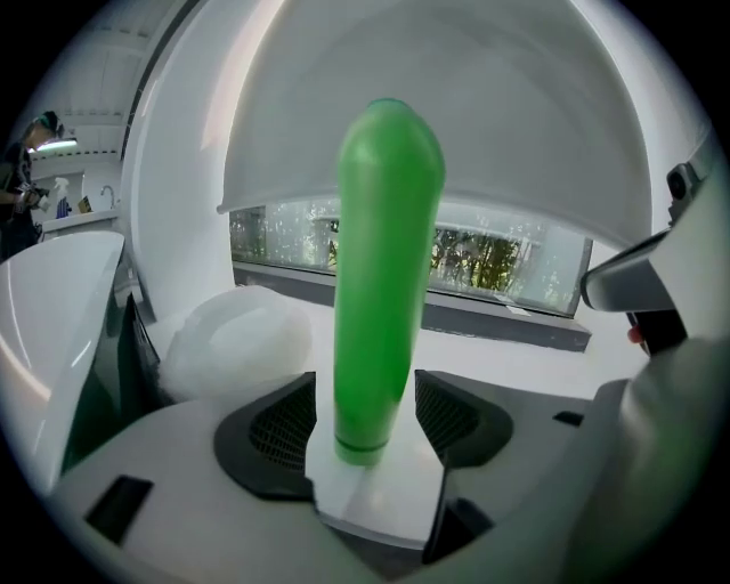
How far is the surface at (499, 340) from me, looking through this camera? I need it in mm.
Roughly 259 mm from the viewpoint.

distance the surface at (242, 277) and the surface at (274, 278)
I need it in mm.
Looks like 129 mm.

Say the depth of the surface at (467, 277). I need it in mm.
397 mm from the camera.

What distance is there between the surface at (329, 371) and the surface at (499, 340)? I need it in mm.
Around 290 mm.

I'd like the distance from the camera to the surface at (318, 334). I need it in mm.
About 262 mm.

Checking: how far is the surface at (242, 277) from my camera right now? I need it in mm.
Its depth is about 418 mm.

